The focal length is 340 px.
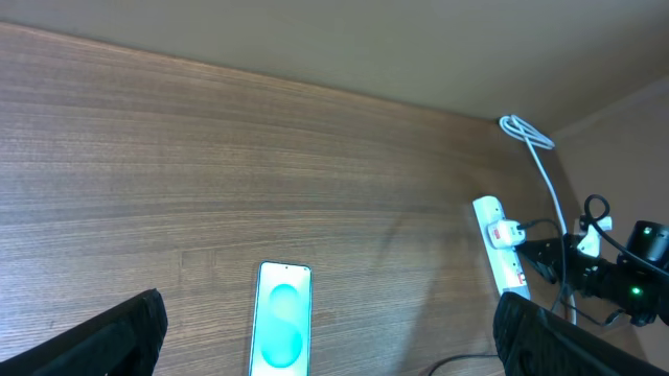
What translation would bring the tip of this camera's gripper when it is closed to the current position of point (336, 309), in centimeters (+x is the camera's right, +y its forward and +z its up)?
(0.2, 35.5, -12.7)

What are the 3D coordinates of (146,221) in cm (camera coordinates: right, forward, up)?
(-21.5, 38.5, -3.8)

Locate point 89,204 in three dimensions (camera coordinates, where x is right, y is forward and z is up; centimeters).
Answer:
(-26.8, 36.5, -1.7)

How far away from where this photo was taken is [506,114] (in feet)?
2.677

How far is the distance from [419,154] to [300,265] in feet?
1.101

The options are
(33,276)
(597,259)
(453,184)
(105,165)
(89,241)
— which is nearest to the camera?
(33,276)

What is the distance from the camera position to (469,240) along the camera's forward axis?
0.624m

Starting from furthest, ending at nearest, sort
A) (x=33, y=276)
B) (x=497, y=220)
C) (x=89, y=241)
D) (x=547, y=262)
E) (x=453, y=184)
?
(x=453, y=184) → (x=497, y=220) → (x=547, y=262) → (x=89, y=241) → (x=33, y=276)

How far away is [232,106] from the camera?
49.9 cm

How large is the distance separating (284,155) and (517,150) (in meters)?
0.621

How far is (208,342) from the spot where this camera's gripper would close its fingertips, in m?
0.333

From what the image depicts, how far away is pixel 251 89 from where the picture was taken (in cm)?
52.6

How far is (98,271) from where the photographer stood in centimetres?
34.6

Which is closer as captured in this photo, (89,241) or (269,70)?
(89,241)

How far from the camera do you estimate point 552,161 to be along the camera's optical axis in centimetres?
89.6

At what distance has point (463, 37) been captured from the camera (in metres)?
0.548

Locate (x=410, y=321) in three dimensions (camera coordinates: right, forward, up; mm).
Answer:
(111, 497, -195)

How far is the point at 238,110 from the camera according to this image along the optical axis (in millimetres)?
502

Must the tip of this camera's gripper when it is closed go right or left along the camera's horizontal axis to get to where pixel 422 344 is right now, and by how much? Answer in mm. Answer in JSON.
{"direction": "right", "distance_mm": 129}

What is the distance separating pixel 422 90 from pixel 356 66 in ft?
0.547

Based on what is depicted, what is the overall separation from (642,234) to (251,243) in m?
0.536

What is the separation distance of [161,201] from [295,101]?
26.3 centimetres

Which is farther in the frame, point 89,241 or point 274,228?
point 274,228

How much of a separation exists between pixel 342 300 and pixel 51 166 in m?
0.375

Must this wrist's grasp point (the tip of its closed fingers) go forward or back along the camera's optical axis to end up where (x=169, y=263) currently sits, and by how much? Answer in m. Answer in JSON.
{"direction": "forward", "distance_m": 0.284}

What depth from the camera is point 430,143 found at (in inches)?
26.80

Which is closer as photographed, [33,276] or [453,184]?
[33,276]
